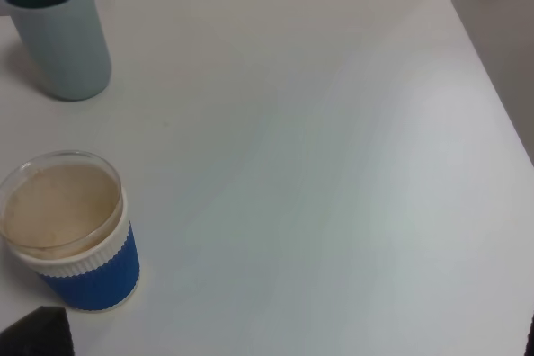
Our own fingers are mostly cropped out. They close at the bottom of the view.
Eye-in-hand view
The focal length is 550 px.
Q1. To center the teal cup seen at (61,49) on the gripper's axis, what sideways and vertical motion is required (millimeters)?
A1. 179 left and 25 up

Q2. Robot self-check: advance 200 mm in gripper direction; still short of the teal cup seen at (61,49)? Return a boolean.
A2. true

